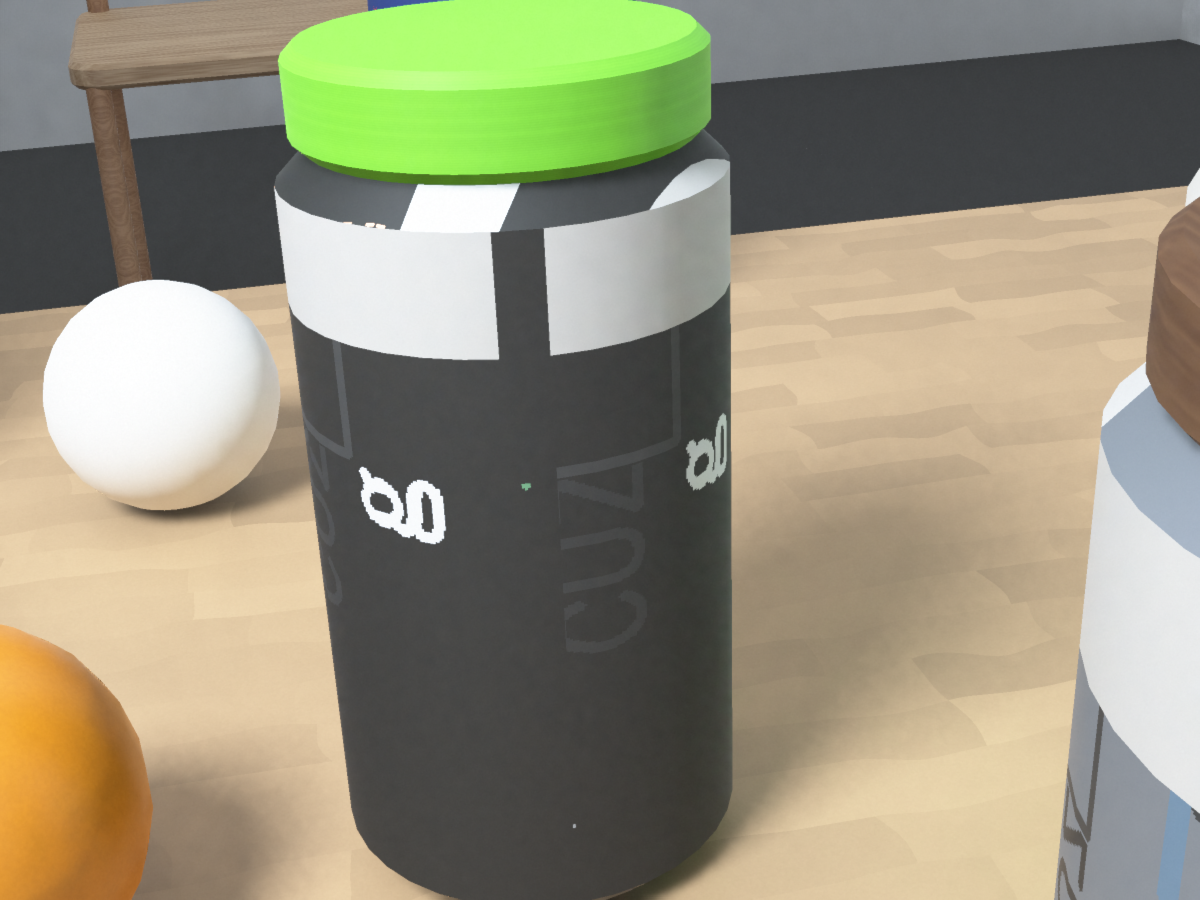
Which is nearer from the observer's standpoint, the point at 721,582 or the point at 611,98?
the point at 611,98

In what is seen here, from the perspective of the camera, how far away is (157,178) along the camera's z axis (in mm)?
3176

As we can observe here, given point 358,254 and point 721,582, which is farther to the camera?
point 721,582

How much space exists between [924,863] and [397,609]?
0.102 meters

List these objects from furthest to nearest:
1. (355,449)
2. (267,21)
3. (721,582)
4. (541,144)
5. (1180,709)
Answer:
(267,21) → (721,582) → (355,449) → (541,144) → (1180,709)

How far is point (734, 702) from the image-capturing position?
12.57 inches

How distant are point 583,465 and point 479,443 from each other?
0.015 metres

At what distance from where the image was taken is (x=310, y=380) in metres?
0.238

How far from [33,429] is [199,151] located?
9.996 feet

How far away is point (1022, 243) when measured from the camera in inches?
22.75

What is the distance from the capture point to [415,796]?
0.255 metres

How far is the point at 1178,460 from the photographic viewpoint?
0.457ft

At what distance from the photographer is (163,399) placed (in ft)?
1.226

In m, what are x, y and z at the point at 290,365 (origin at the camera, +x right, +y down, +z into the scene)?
(-0.095, -0.026, 0.495)

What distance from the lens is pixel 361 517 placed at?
0.238 meters

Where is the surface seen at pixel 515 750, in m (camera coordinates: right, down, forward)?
(-0.013, 0.046, 0.245)

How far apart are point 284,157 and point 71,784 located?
317.9cm
